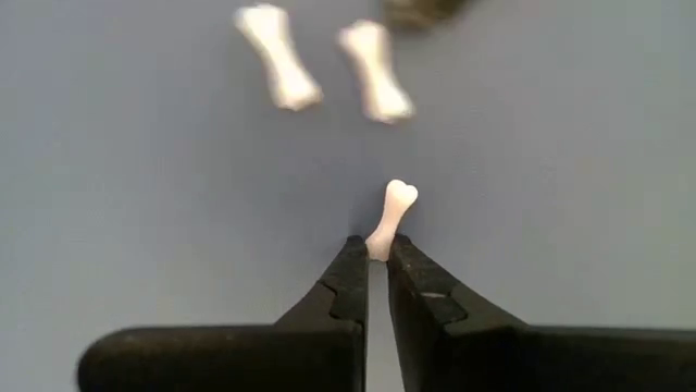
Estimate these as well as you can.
**In this picture, how far from the camera is the small white bone located at column 388, row 218, in millimeters?**
105 mm.

**In this picture, how far from the camera is the point at column 87, row 82, in millimeters?**
90 mm.

**In this picture, how far from the camera is the point at column 449, row 270, in millimeters?**
113 mm.

